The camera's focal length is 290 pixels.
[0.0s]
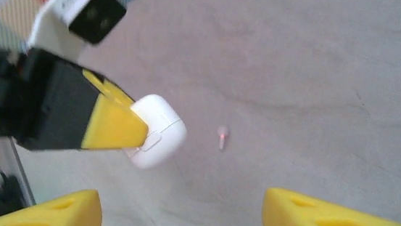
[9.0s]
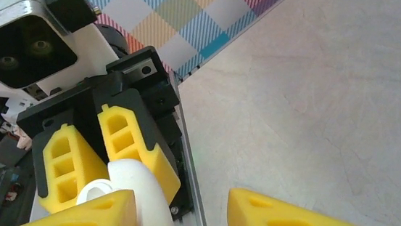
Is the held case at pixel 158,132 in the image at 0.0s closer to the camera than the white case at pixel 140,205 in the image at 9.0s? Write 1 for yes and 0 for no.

0

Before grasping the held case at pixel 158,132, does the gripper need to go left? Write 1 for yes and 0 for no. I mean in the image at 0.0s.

1

